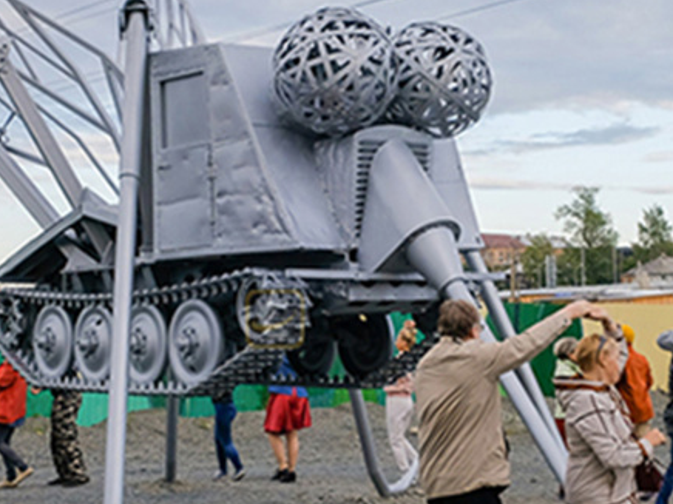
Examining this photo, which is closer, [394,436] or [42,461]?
[394,436]

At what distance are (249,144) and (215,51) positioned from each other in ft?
3.02

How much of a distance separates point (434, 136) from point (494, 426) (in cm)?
443

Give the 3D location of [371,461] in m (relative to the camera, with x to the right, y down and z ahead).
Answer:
(0.38, 2.31, 14.80)

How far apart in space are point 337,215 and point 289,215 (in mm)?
491

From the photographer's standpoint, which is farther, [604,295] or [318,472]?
[604,295]

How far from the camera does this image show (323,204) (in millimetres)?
10750

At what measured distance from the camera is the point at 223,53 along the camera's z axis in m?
10.9

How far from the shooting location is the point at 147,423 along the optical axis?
24524mm

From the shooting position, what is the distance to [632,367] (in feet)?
43.5

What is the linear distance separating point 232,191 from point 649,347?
2294 centimetres

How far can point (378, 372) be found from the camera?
12.2m

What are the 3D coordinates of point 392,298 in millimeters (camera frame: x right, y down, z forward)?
(439, 364, 10621)

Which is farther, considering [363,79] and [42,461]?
[42,461]

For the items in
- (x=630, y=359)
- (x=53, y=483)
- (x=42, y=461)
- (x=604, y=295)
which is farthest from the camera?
(x=604, y=295)

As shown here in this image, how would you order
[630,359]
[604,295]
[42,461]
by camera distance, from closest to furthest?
[630,359] < [42,461] < [604,295]

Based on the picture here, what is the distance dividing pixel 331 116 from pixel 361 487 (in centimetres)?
736

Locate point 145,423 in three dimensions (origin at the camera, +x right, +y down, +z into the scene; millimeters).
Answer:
(-3494, 3139, 24507)

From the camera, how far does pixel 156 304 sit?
37.7ft

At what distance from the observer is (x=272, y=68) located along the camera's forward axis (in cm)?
1094

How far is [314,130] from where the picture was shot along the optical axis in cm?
1068

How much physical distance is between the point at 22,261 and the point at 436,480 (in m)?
7.20

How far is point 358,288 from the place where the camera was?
10.6 metres
